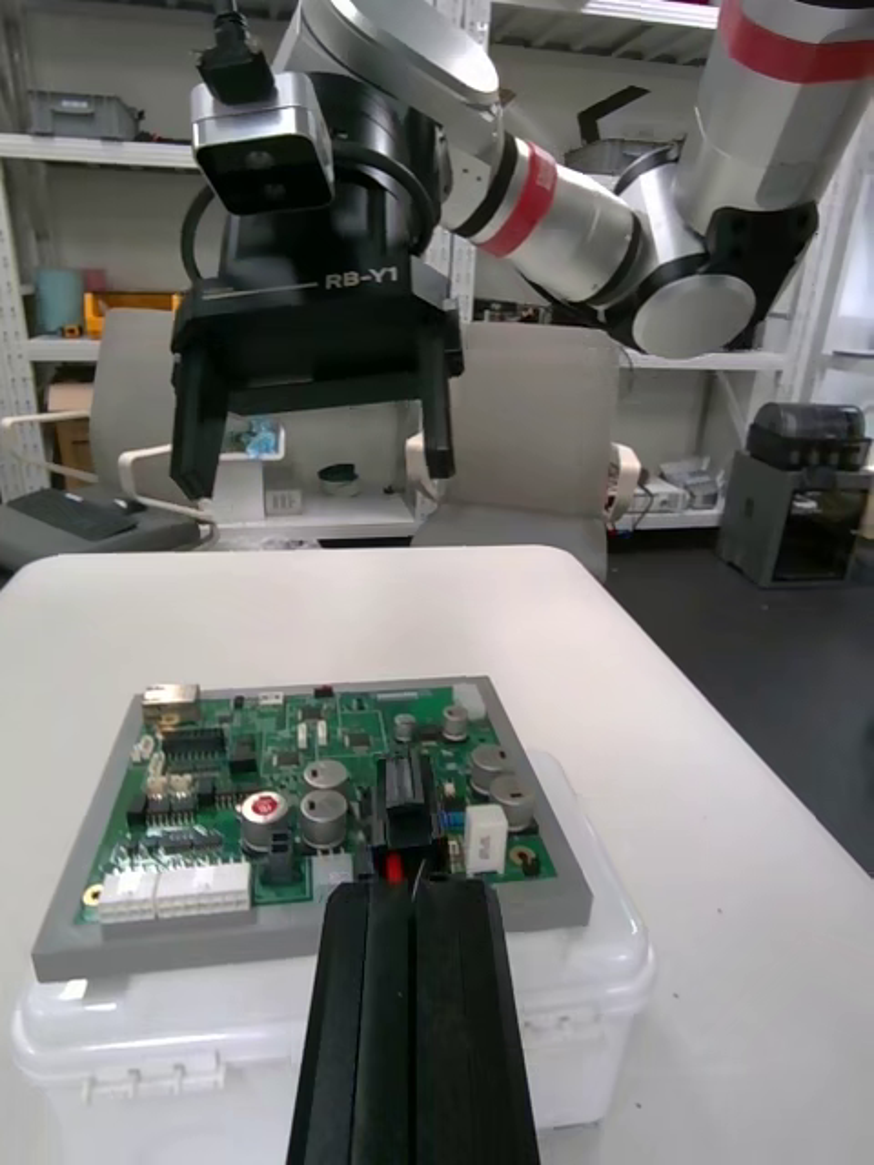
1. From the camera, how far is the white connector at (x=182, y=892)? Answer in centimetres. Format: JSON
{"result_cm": 24}
